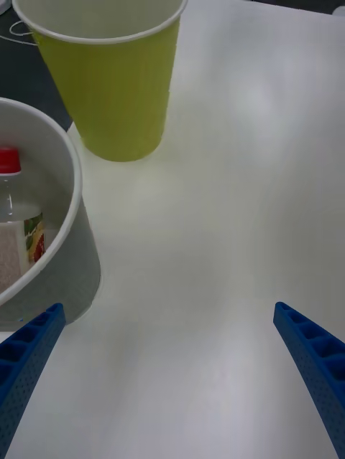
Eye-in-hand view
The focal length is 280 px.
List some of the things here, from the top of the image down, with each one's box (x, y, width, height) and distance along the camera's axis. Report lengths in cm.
1. yellow-green bucket: [13, 0, 175, 161]; 32.4 cm
2. gray bucket: [0, 98, 101, 232]; 24.9 cm
3. bottle with red cap: [0, 146, 45, 147]; 30.1 cm

